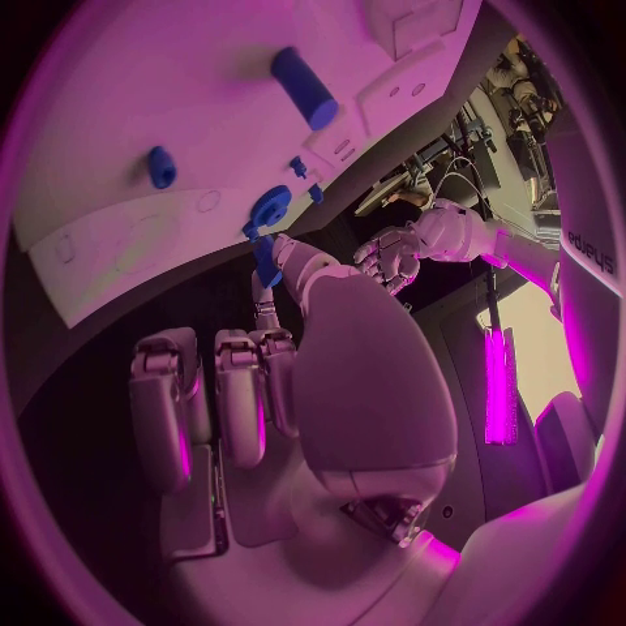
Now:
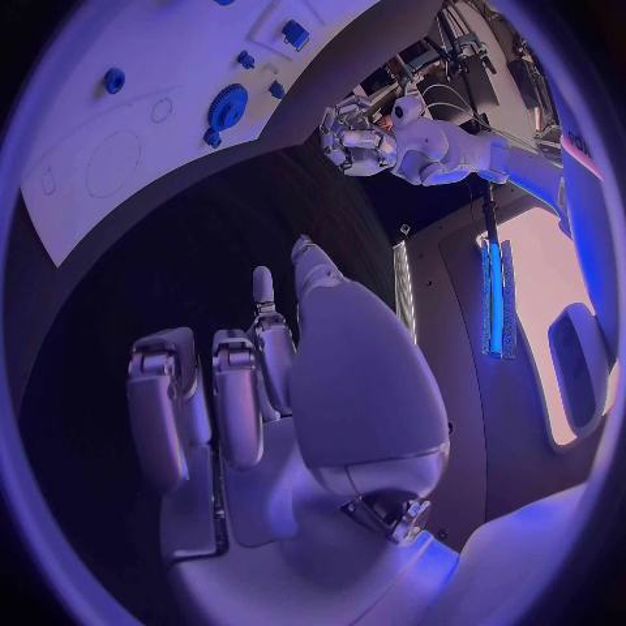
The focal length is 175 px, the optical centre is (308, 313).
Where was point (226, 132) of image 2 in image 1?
[264, 228]
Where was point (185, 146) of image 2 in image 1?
[223, 234]
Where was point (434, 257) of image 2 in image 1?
[436, 337]
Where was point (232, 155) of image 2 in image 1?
[262, 242]
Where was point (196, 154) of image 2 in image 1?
[232, 241]
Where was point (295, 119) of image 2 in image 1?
[321, 211]
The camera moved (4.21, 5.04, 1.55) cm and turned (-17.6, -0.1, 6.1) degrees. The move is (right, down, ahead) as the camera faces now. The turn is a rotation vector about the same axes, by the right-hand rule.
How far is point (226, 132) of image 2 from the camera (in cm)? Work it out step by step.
Match in image 1: (264, 228)
Lens distortion: too large to triangulate
Depth ≈ 20.6 cm
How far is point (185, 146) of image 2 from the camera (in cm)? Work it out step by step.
Match in image 1: (223, 234)
Lens distortion: too large to triangulate
Depth ≈ 15.8 cm
